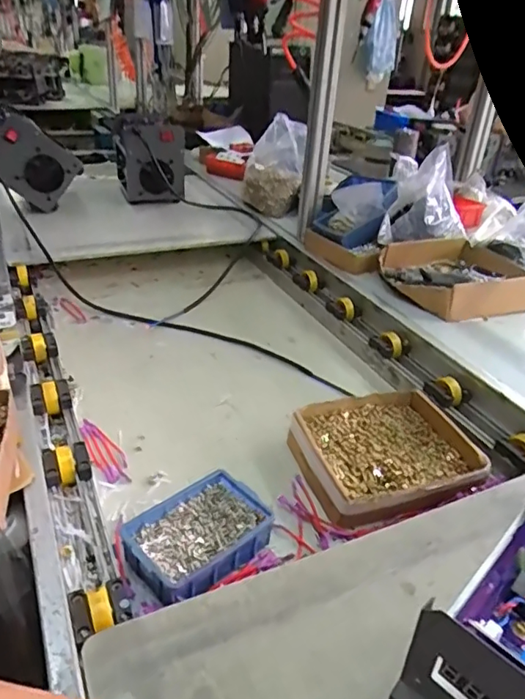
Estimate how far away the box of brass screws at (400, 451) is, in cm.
73.1
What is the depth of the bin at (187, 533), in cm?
59.4
